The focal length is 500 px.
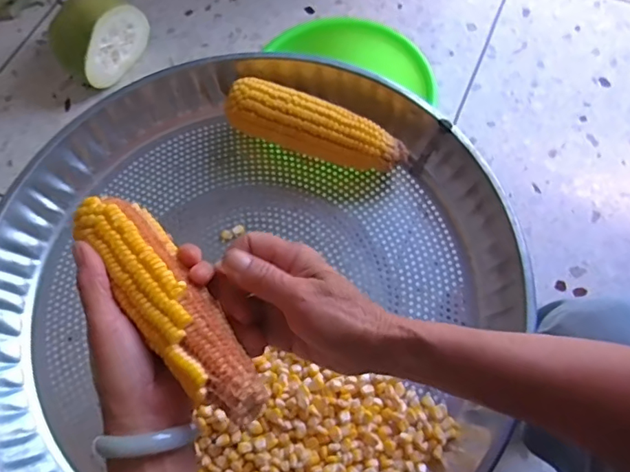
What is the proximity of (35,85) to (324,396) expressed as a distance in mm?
957

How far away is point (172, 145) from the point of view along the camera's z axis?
58.7cm

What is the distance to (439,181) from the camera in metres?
0.527

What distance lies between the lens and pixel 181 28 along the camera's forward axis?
111.3 cm

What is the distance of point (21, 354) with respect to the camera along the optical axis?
478mm

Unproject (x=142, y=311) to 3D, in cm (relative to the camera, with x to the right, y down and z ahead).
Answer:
(-10.7, 4.7, 31.0)

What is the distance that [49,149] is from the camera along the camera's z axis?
0.512 metres

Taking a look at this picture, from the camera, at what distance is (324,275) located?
1.057ft

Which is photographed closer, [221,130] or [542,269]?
[221,130]

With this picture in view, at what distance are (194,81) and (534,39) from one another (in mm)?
804

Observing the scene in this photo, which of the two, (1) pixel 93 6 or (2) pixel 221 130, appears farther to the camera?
(1) pixel 93 6

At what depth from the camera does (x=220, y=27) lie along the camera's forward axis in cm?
109.8

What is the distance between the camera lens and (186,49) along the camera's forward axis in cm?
108.2

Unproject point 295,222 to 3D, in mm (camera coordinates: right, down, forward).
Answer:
(-21, -15, 528)

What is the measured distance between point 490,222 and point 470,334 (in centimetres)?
19.4

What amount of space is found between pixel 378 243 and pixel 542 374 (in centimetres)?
24.0

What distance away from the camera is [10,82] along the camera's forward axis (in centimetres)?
104.0

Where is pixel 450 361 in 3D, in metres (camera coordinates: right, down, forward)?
(0.085, 0.078, 0.315)

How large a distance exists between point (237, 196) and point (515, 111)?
68.3 centimetres

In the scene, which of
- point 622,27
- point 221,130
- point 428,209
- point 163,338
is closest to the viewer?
point 163,338

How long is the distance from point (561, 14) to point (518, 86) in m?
0.226

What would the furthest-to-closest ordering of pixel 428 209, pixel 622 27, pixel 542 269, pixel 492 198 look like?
pixel 622 27 → pixel 542 269 → pixel 428 209 → pixel 492 198
